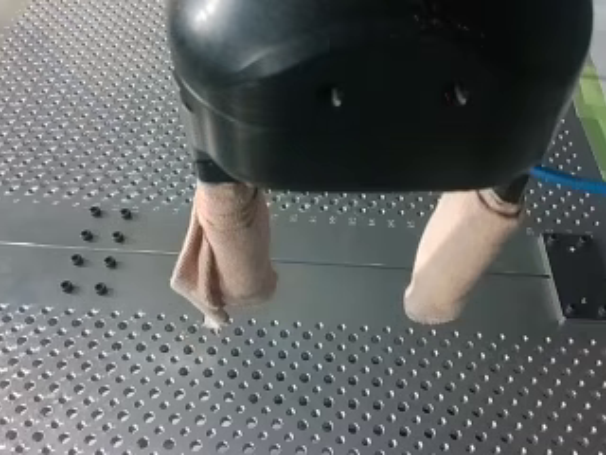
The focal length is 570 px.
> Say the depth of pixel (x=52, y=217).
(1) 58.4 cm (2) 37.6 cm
1
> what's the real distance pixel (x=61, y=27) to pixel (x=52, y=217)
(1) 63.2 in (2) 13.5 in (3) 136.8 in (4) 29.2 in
2
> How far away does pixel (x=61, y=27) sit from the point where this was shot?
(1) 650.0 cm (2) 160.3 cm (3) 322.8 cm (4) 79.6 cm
4
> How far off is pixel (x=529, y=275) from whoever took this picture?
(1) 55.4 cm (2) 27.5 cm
1
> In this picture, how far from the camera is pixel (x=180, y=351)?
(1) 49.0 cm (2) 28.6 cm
1
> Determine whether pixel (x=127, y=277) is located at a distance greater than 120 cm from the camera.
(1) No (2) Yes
1
